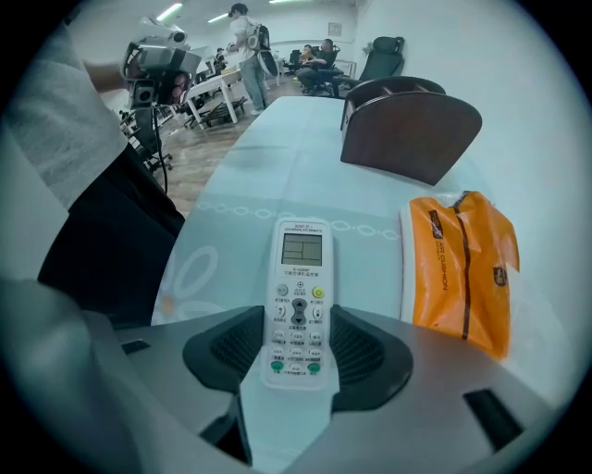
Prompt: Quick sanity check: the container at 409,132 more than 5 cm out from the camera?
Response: Yes

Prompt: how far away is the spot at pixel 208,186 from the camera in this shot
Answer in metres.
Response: Its depth is about 0.171 m.

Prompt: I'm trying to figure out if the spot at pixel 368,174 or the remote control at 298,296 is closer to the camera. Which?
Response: The closer one is the remote control at 298,296.

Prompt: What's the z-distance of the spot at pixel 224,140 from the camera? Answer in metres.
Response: That's 1.537 m.

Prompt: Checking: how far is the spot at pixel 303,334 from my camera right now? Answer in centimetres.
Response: Approximately 9.0 cm.

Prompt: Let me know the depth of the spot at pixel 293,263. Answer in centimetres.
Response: Close to 10.3 cm.

